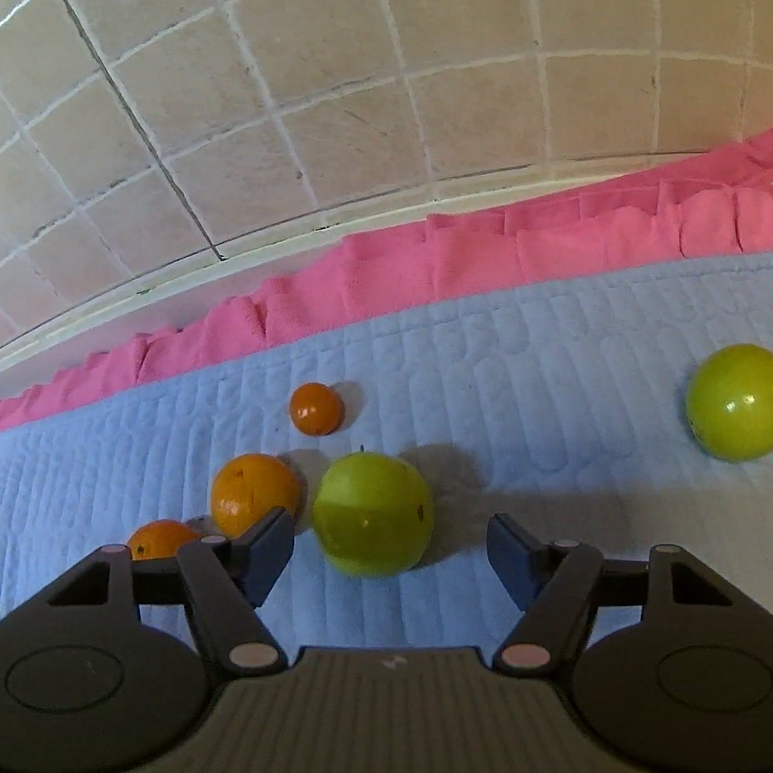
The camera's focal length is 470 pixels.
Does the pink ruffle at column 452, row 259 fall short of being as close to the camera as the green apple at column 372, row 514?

Yes.

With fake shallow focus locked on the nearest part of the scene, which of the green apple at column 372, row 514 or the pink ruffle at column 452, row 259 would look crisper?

The green apple.

